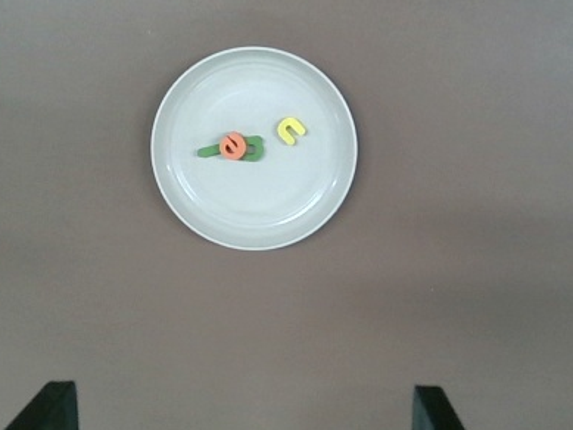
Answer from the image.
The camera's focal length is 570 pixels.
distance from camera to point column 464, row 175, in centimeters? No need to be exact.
57
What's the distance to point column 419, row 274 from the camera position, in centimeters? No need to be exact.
60
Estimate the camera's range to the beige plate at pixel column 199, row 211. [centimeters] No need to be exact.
58
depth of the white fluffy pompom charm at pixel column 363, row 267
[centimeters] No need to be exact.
not in frame
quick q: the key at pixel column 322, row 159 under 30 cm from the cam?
no key visible
